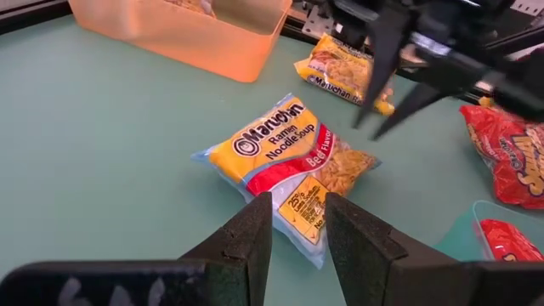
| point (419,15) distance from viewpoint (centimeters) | 18.5 |
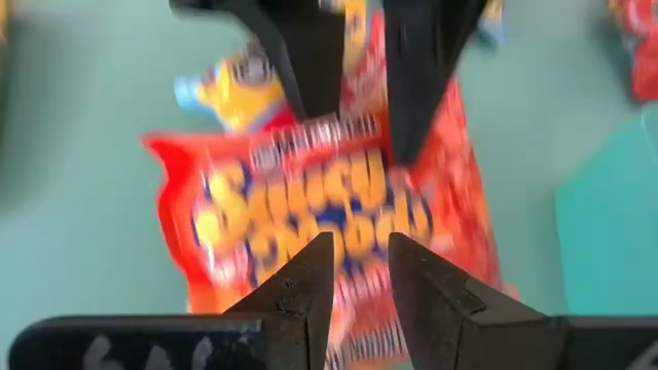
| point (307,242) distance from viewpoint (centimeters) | 11.2 |
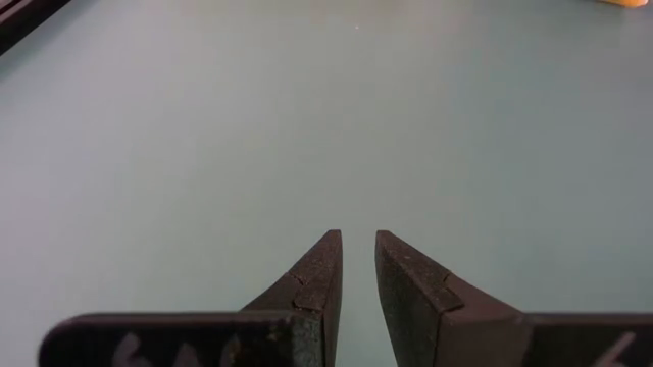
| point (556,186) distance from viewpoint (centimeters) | 18.0 |
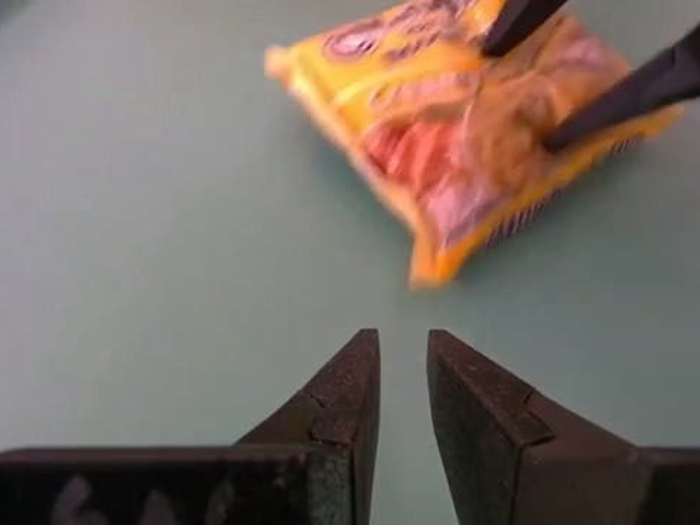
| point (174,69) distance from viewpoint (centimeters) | 23.9 |
